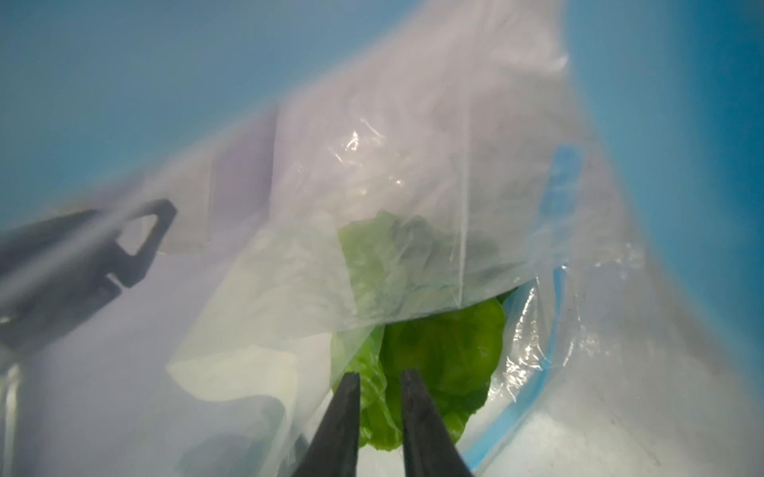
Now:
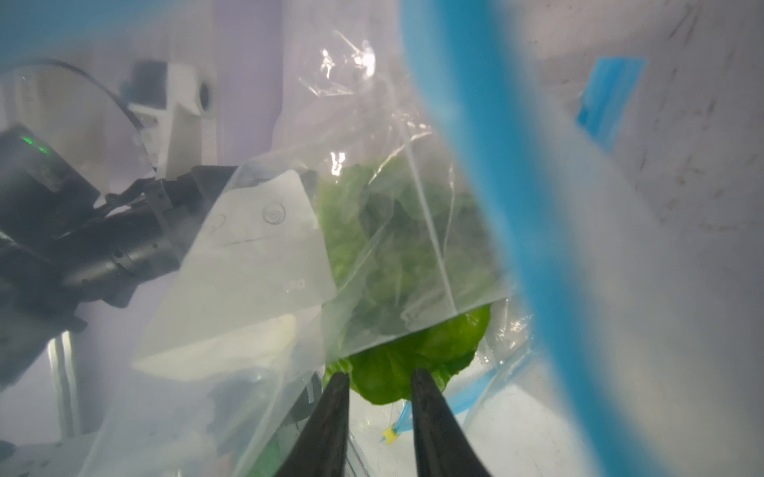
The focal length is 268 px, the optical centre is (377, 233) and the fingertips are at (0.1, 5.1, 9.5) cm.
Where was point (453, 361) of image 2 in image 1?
[469, 398]
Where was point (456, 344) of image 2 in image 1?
[471, 378]
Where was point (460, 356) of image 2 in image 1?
[475, 390]
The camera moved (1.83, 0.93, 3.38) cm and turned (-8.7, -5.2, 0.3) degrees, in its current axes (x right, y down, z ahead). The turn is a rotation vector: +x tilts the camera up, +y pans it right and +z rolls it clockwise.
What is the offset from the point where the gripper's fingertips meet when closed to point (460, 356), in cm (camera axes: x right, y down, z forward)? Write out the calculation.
Match in image 1: (475, 390)
Lens distortion: small, but non-square pixels can throw off triangulation
Depth: about 12.8 cm
Right of the camera: about 3.9 cm
Down from the camera: about 5.5 cm
Offset = (right, down, depth) - fingertips = (3.9, 5.5, 12.8) - (0.1, 5.1, 9.5) = (3.8, 0.4, 3.3) cm
If I closed now, would that point be between the fingertips? no
